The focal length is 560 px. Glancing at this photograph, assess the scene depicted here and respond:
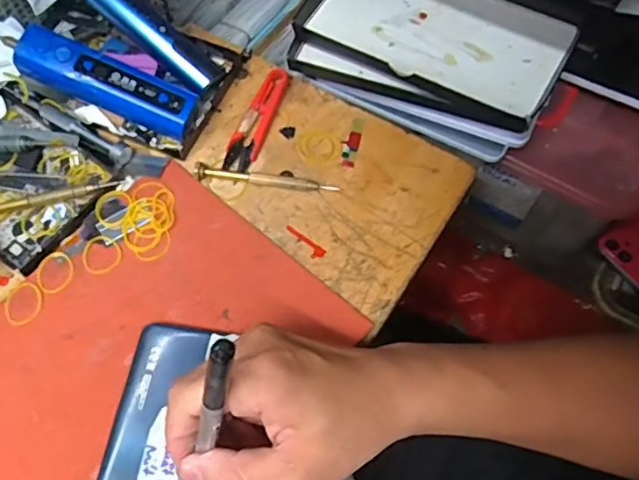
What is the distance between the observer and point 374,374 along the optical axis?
304mm

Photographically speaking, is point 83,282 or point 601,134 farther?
point 601,134

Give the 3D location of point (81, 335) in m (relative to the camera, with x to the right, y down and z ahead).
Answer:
(-0.159, 0.063, 0.374)

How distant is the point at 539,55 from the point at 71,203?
0.364 m

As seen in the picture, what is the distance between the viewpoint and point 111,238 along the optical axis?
0.399 m

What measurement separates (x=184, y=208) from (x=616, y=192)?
328 millimetres

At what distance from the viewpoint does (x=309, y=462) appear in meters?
0.276

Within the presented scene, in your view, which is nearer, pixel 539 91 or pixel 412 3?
pixel 539 91

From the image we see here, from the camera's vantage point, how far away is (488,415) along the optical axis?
1.041ft

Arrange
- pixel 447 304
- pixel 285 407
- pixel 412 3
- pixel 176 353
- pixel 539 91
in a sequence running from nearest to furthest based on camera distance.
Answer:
pixel 285 407 < pixel 176 353 < pixel 539 91 < pixel 412 3 < pixel 447 304

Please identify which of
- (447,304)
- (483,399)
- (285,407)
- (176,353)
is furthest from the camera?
(447,304)

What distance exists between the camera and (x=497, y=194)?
0.517 metres

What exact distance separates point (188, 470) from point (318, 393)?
0.076 m

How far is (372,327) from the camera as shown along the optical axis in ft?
1.219

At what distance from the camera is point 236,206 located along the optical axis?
0.413 m

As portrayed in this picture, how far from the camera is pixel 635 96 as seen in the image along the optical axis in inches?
17.48

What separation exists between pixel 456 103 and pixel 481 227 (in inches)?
8.04

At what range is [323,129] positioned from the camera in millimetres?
437

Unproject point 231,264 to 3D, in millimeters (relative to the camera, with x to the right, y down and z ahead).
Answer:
(-61, 17, 392)

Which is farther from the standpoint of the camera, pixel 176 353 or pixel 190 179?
pixel 190 179

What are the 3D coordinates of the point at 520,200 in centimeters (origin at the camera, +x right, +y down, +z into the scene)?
(17.8, -3.5, 50.3)

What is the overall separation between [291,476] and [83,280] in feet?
0.679

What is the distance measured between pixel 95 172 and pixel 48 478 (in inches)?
8.35
